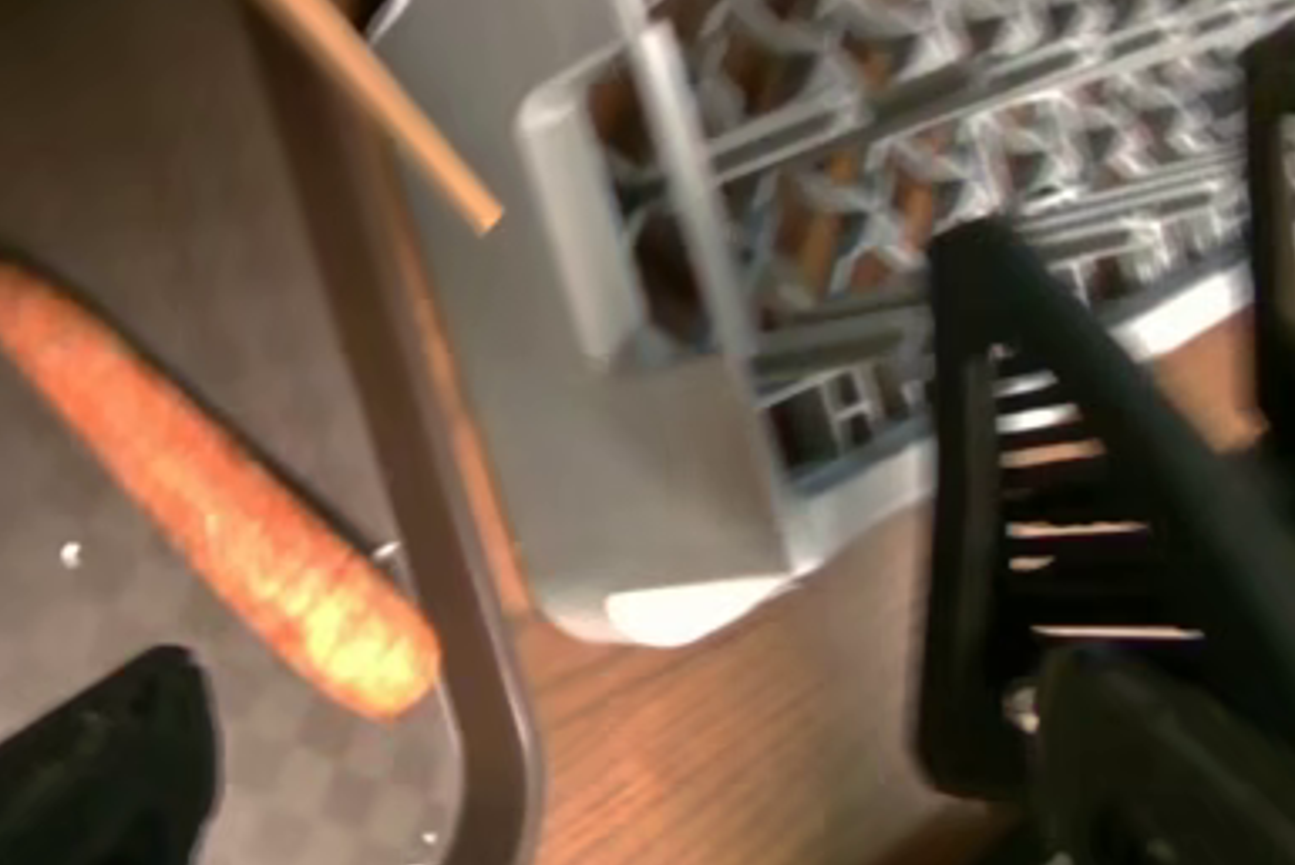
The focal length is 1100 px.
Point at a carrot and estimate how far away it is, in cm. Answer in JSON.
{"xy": [277, 563], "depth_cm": 22.6}
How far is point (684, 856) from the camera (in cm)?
30.4
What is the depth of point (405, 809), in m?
0.258
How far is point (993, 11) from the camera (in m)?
0.415
